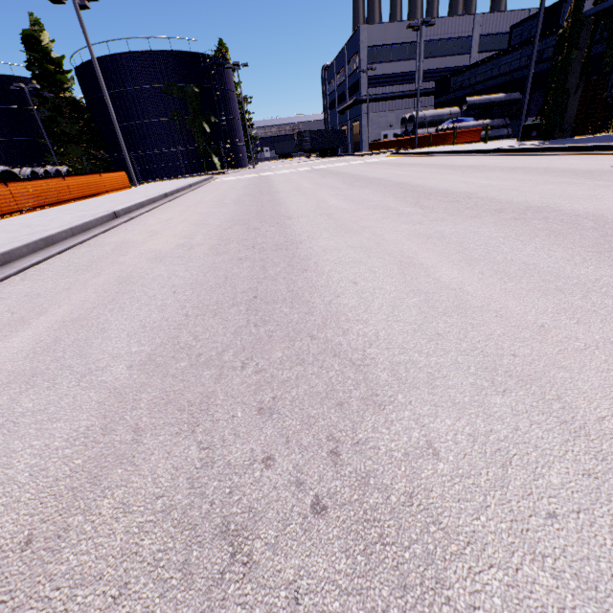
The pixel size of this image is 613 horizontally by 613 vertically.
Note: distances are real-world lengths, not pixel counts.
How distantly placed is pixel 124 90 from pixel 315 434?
146 ft

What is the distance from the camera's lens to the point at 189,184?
1698 centimetres

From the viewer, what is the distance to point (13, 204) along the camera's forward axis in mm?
10445

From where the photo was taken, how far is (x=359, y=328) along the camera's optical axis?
2.12m

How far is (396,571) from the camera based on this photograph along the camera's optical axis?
90cm

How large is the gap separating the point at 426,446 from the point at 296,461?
536mm

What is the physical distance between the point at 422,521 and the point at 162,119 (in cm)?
4331

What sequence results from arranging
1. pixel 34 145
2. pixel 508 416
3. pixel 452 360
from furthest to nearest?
pixel 34 145 → pixel 452 360 → pixel 508 416

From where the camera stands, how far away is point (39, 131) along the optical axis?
36906mm

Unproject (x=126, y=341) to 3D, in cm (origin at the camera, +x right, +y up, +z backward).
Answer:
(-136, -26, -232)

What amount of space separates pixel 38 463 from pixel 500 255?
376 cm

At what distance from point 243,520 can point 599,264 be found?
3301 mm

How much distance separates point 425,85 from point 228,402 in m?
56.6

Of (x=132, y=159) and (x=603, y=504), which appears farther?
(x=132, y=159)

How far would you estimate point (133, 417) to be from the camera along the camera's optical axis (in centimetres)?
159

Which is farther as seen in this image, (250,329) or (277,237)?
(277,237)

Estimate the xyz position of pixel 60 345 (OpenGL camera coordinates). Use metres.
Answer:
(-1.91, -0.30, -2.38)

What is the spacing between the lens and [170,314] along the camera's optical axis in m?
2.66

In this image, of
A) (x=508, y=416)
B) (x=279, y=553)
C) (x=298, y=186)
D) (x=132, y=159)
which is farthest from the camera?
(x=132, y=159)

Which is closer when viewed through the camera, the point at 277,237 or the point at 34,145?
the point at 277,237

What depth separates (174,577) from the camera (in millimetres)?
948

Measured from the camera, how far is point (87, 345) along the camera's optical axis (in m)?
2.33

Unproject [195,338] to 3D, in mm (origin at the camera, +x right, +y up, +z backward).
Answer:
(-810, -235, -2244)
